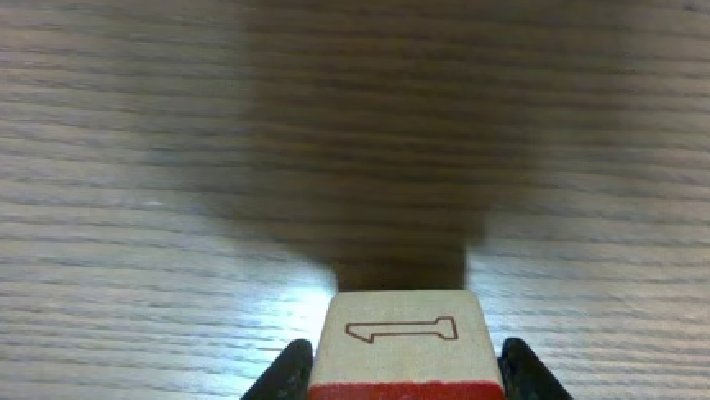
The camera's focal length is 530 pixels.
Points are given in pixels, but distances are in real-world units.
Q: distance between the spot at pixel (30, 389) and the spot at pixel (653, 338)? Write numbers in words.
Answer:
Fourteen centimetres.
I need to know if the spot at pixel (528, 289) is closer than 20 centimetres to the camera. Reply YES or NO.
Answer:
YES.
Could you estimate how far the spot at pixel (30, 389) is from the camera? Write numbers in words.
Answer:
Thirteen centimetres.
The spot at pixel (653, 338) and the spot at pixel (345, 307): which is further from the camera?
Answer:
The spot at pixel (653, 338).
